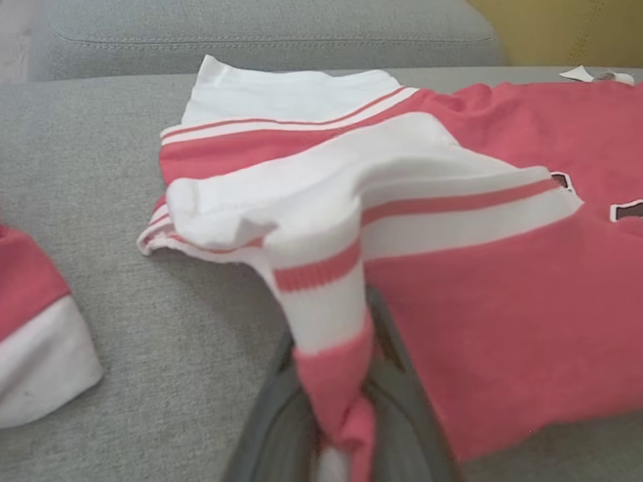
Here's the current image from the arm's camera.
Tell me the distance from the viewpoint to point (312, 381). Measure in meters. I'd estimate 0.072 m.
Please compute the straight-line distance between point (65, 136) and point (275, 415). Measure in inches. That's roughly 9.3 in.
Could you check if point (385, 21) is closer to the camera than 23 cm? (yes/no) No.
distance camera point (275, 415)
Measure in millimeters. Approximately 70 mm.
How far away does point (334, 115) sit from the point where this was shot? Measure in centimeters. 28.1 cm from the camera.
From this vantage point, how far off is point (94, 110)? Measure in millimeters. The camera is 281 mm from point (94, 110).
